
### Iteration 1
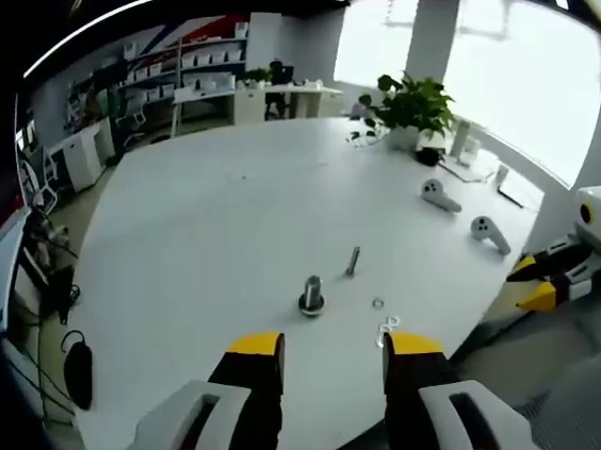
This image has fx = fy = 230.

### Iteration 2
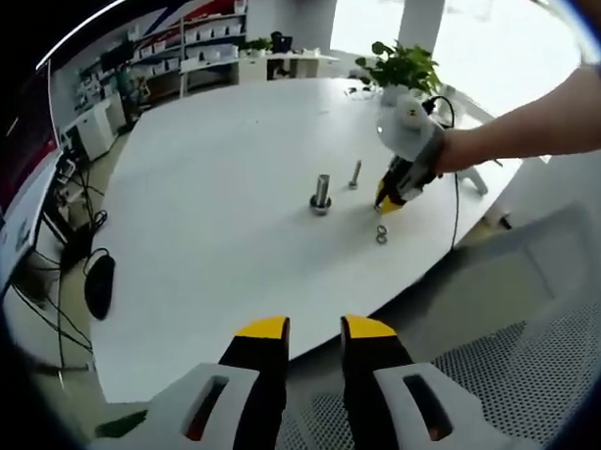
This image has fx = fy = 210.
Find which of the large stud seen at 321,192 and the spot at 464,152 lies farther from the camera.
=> The large stud seen at 321,192
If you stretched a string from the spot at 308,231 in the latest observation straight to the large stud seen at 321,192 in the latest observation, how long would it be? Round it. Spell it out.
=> Six centimetres
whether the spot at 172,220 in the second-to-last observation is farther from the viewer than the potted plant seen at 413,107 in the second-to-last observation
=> No
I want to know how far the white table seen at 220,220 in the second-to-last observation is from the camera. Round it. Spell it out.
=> Forty-five centimetres
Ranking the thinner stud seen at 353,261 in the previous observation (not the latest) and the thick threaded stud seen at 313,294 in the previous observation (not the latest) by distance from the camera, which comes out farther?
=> The thinner stud
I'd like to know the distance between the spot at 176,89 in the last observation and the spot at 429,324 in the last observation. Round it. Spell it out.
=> Five hundred forty-nine centimetres
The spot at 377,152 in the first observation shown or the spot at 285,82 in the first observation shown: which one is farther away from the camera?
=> The spot at 285,82 in the first observation shown
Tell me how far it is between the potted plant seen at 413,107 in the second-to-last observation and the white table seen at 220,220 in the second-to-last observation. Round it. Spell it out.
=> Eighty-one centimetres
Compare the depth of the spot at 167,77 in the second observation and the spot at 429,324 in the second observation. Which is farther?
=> The spot at 167,77 in the second observation
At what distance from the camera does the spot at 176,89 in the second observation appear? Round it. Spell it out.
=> Three hundred forty centimetres
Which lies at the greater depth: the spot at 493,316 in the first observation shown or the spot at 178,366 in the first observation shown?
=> The spot at 493,316 in the first observation shown
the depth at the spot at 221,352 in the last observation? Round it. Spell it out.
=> Twenty centimetres
